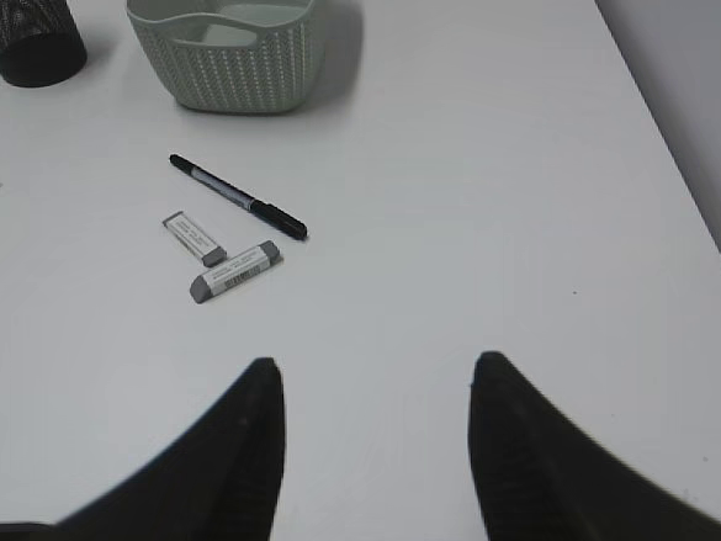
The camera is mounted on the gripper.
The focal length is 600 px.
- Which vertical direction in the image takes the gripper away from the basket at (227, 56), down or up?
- Down
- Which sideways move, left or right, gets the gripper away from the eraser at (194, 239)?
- Right
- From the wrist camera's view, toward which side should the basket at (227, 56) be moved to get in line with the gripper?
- Right
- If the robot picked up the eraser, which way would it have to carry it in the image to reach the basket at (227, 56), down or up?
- Up
